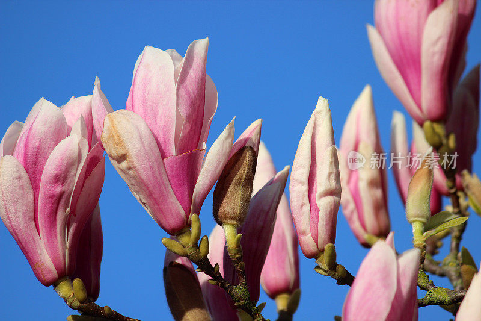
How far is the brown bud husk seen at (235, 188) from me, looking through this camera (cm)? Digits only. Answer: 33.5
Where along the depth axis is the magenta streaked petal seen at (59, 196), counting from the camera (cm)? Digits only. Answer: 33.0
Would you say the pale pink flower seen at (315, 183) sits under 19 cm away from the camera? Answer: No.
Compute the depth of the pink magnolia flower seen at (167, 134) in camera coordinates. Give it in cm. Digits only. Answer: 32.2
Quick one: depth of the surface at (157, 74) (cm)? Digits only. Answer: 32.4
From the magenta streaked petal seen at (59, 196), how far is the surface at (50, 271) (cm)? Digits only. Answer: 3.3
